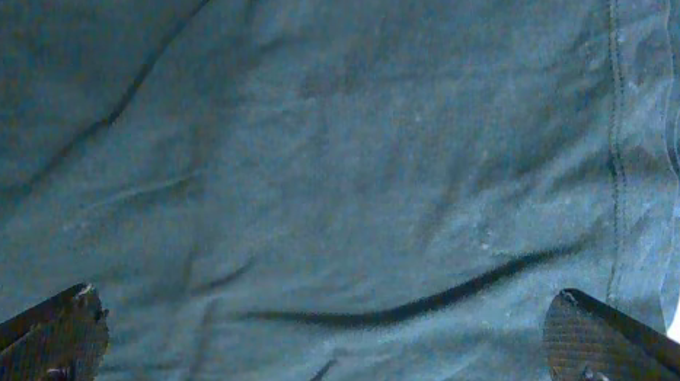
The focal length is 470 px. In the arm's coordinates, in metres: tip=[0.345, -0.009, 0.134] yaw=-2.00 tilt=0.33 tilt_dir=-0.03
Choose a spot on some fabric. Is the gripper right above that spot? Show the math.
Fabric: pixel (331, 138)
Going straight down, the gripper lands at: (364, 171)
Error right in the image ≈ -0.016 m
Error up in the image ≈ 0.017 m
Image right, in the arm's axes = (cos(yaw), sin(yaw)) = (cos(-2.00), sin(-2.00)) = (-0.416, -0.909)
Image up, in the arm's axes = (-sin(yaw), cos(yaw)) = (0.909, -0.416)
Move = error right × image right + error up × image up = -0.016 × (-0.416, -0.909) + 0.017 × (0.909, -0.416) = (0.022, 0.007) m
Goal = tip + move = (0.345, -0.009) + (0.022, 0.007) = (0.367, -0.002) m
Length of the move = √(0.022² + 0.007²) = 0.023 m
Lined up (within 0.02 m)? 0.023 ≥ 0.02, so no
